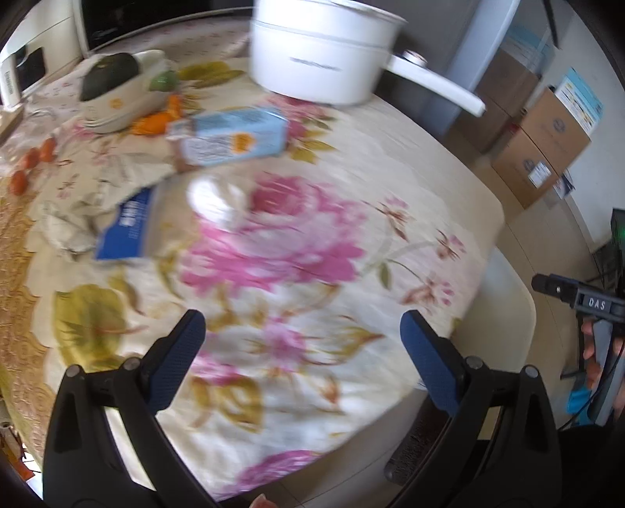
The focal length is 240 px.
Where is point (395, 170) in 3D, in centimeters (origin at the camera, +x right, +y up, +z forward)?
(11.8, 9.6, 27.8)

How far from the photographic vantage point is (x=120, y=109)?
0.209 metres

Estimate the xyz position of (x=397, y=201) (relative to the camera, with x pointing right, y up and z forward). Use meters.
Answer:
(0.108, 0.051, 0.252)

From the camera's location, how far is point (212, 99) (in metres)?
0.296

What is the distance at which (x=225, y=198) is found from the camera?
178mm

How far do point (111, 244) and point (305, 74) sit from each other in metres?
0.304

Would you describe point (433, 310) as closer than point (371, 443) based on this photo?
No

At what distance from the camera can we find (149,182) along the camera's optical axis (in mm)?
182

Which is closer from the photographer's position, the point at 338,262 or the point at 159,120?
the point at 338,262

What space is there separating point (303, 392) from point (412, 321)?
0.343 ft

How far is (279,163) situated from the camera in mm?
250

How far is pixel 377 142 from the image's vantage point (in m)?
0.301

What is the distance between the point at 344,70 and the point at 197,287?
1.041 ft

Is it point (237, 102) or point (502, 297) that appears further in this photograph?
point (502, 297)

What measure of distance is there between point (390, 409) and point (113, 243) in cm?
27.1

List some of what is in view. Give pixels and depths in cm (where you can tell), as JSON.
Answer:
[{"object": "flowered tablecloth", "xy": [313, 242], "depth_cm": 21.0}, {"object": "crumpled white wrapper", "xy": [66, 231]}, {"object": "cream appliance", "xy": [117, 90]}, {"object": "light blue carton", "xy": [234, 137], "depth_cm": 21.0}, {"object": "blue packet", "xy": [127, 227], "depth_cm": 16.7}, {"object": "white pot", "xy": [324, 51], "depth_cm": 23.1}]

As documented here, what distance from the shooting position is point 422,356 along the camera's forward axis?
85mm

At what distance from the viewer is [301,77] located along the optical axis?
0.270 meters
